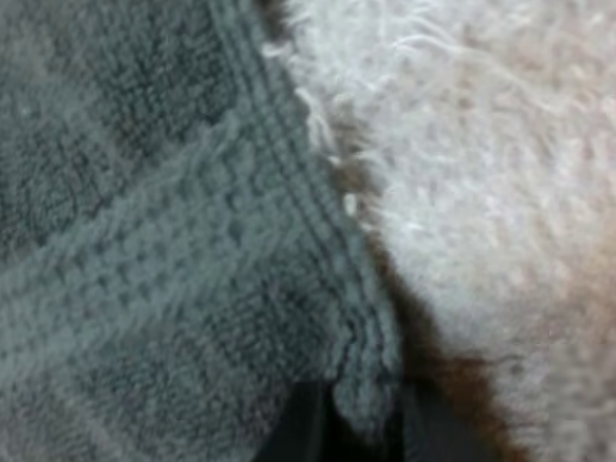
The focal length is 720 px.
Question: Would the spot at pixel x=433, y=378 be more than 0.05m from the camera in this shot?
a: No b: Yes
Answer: b

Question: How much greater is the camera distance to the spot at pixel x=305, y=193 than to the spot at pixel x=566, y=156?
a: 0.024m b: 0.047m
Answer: a

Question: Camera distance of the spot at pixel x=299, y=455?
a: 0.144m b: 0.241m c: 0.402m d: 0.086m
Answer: d

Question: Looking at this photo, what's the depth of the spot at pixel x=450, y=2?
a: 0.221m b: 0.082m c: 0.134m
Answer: b

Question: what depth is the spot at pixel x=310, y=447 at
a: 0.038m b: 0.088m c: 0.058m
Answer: b

